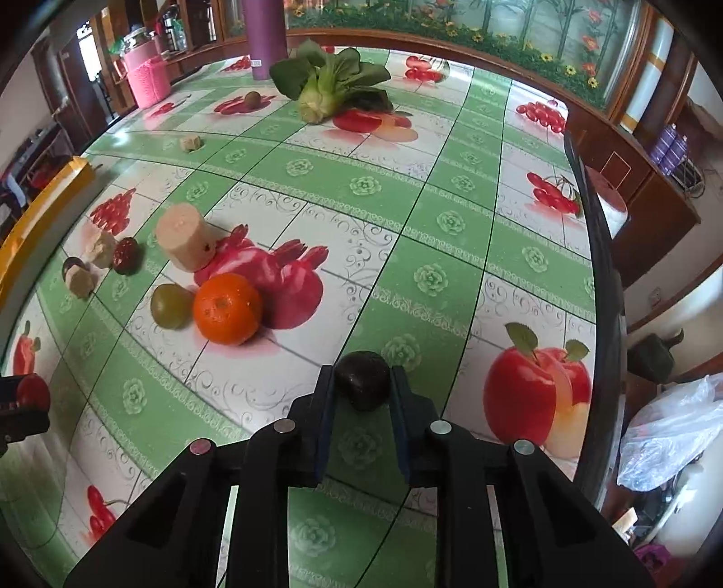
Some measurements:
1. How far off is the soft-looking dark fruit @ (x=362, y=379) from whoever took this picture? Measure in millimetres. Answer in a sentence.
The range from the camera to the soft-looking dark fruit @ (x=362, y=379) is 110 mm.
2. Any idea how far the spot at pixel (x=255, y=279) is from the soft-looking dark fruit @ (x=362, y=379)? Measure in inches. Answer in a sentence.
A string stretched from the spot at pixel (x=255, y=279) to the soft-looking dark fruit @ (x=362, y=379) would measure 3.4 in.
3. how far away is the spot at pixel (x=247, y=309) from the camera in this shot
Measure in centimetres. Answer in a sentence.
In camera coordinates, the spot at pixel (x=247, y=309) has a depth of 12.0 cm.
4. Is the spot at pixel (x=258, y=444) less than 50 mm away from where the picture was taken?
No.
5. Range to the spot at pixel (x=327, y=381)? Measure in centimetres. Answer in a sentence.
The distance between the lens and the spot at pixel (x=327, y=381) is 10.6 cm.
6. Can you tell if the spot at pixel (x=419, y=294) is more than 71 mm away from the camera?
Yes.
